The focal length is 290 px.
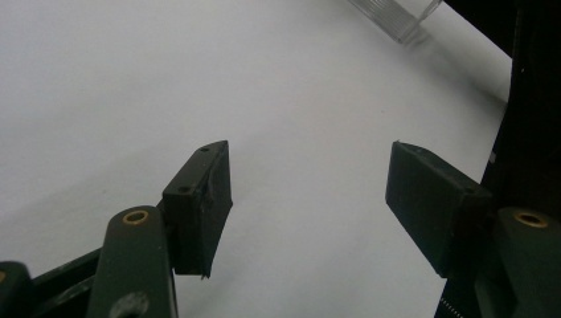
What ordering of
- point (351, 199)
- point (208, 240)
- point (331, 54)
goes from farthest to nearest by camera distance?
1. point (331, 54)
2. point (351, 199)
3. point (208, 240)

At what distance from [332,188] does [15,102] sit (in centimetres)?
19.0

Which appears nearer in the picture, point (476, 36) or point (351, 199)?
point (351, 199)

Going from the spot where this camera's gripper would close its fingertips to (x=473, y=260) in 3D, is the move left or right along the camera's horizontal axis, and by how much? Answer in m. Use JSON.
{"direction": "right", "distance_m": 0.037}

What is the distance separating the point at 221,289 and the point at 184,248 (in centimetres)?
8.2

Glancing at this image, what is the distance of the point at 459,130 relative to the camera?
0.986ft

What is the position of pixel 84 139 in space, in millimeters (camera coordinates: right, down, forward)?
(-105, -10, 154)

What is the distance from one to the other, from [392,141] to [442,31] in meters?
0.27

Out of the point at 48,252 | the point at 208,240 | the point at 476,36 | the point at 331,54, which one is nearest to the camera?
the point at 208,240

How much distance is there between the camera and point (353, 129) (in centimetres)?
23.9

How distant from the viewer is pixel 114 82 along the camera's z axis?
6.97 inches

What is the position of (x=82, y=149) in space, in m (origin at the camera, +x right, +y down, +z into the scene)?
(-0.105, -0.005, 0.151)

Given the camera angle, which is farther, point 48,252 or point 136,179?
point 136,179

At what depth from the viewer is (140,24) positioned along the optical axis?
0.682 feet

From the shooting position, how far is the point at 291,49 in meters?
0.26

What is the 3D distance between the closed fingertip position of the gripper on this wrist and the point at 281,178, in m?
0.08

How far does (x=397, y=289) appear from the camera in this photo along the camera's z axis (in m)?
0.18

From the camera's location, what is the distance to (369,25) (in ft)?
1.11

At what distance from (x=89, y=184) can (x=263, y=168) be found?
97 mm

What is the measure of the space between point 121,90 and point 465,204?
186mm

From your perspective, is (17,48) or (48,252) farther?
(17,48)

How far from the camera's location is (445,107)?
1.022 ft

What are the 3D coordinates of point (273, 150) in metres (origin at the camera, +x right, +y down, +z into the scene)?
(-0.004, -0.005, 0.197)

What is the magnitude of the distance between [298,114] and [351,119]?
51 millimetres

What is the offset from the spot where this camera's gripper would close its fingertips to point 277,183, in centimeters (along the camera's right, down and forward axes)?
(-1.2, 1.0, 7.4)

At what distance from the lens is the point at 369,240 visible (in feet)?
0.63

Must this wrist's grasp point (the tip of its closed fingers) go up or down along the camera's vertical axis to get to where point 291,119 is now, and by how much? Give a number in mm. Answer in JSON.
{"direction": "up", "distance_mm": 36}
